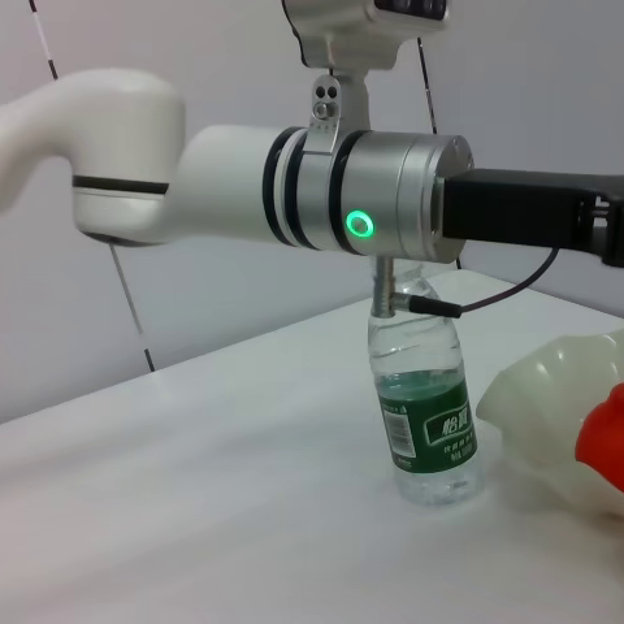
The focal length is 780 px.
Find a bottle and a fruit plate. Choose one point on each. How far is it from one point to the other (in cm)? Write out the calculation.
Bottle: at (416, 360), depth ≈ 49.2 cm
Fruit plate: at (540, 399), depth ≈ 56.9 cm
Difference across the image ≈ 9.9 cm
Depth difference = 56.9 − 49.2 = 7.7 cm
Straight-line distance = √(difference across the image² + depth difference²) = √(9.9² + 7.7²) = 12.5 cm
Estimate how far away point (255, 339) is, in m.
0.926
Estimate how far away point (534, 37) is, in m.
0.749
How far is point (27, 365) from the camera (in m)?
0.864
